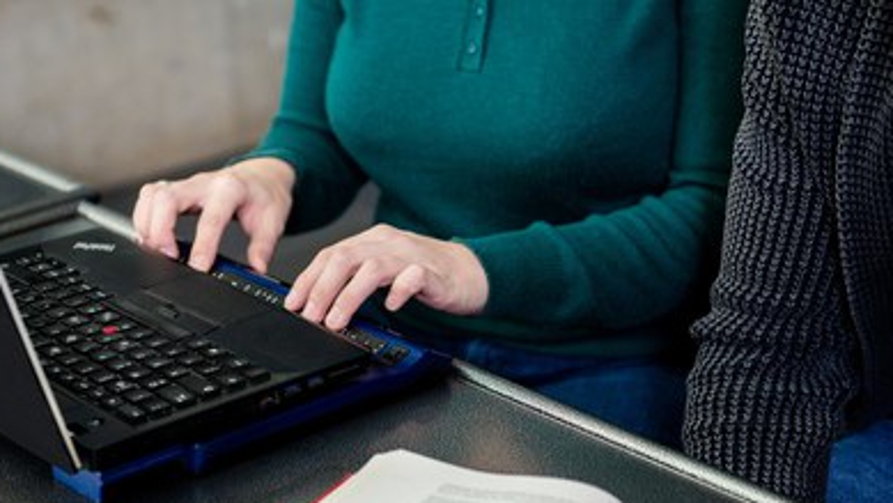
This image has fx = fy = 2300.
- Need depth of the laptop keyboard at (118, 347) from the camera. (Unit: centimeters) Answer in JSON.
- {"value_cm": 144}
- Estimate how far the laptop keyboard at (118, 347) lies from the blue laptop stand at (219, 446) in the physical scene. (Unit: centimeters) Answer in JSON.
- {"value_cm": 11}
